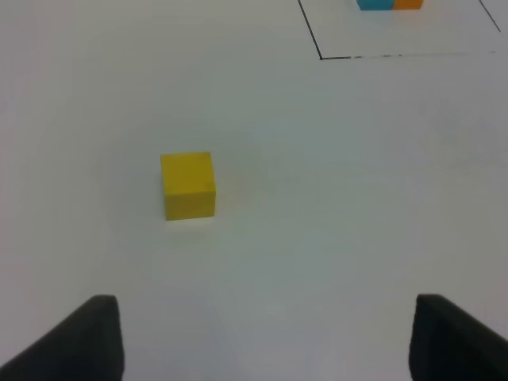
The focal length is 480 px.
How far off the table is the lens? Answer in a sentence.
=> The camera is at 336 mm.
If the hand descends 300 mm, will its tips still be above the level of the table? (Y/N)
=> N.
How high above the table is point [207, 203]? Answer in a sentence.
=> It's 22 mm up.
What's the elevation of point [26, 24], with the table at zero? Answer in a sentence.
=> It's 0 mm up.
